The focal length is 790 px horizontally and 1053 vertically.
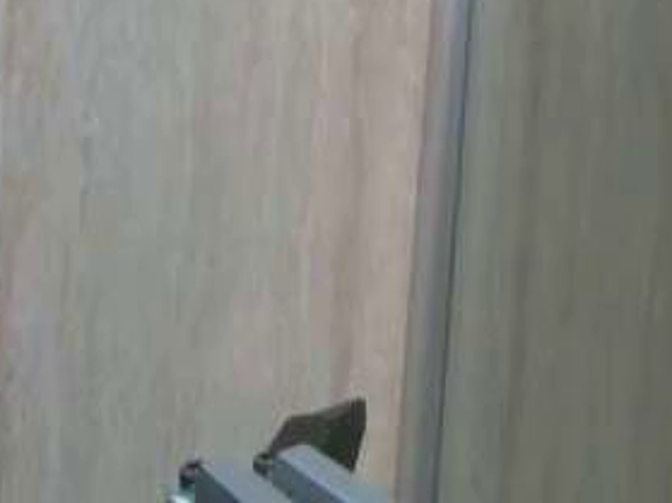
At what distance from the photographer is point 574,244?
705mm

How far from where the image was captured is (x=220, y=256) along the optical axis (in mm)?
790

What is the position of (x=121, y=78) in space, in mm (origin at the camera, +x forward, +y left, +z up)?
(738, 182, 116)

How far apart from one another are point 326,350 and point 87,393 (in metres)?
0.221

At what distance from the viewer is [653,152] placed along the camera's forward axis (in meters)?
0.615

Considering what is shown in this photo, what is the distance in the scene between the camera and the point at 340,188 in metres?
0.834

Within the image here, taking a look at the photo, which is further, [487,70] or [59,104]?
[487,70]

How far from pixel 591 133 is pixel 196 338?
39.7 centimetres

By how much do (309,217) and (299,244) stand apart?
2.2cm

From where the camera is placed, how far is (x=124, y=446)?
2.537ft

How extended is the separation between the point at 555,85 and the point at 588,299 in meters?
0.165

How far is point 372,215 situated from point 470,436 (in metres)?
0.207

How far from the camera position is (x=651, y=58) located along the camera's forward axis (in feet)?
2.035

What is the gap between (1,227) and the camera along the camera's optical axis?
0.715m

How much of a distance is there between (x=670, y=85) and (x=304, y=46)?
1.204 ft

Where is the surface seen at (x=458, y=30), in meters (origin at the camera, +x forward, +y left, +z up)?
(0.839, -0.133, 0.181)

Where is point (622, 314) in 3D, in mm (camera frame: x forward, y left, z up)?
(644, -244, -42)

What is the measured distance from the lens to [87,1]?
71.9 cm

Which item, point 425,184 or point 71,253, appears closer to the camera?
point 71,253

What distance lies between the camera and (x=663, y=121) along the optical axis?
607mm
